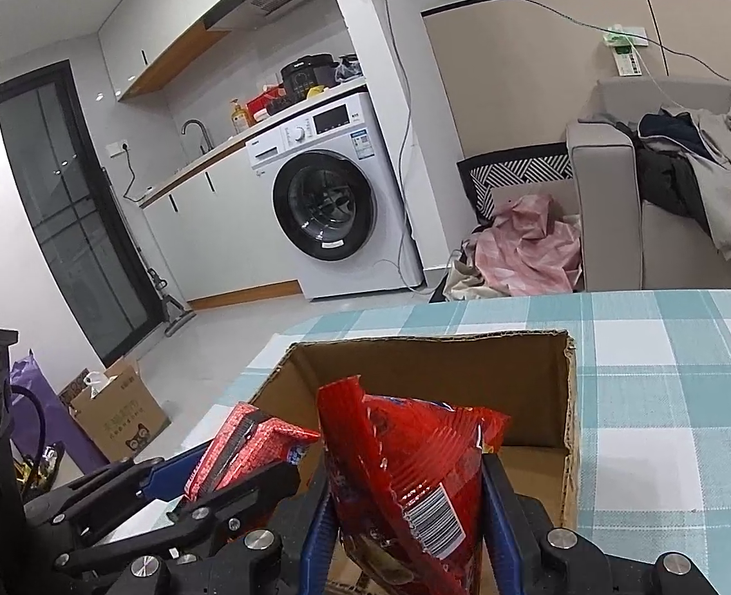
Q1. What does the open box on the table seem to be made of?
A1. It seems to be made of brown cardboard.

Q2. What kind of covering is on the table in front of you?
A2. The table has a teal and white checked cloth on it.

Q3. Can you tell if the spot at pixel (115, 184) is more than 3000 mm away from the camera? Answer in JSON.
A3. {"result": false}

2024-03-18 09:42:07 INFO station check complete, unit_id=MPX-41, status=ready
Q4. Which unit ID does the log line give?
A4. The log line gives the unit ID MPX-41.

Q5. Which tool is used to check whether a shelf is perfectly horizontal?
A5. A spirit level

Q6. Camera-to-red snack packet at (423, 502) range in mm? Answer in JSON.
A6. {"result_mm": 80}

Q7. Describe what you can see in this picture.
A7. Two black and blue grippers are near shiny red packets at an open box on a checked tablecloth, with a washing machine, a kitchen counter and a grey sofa in the background.

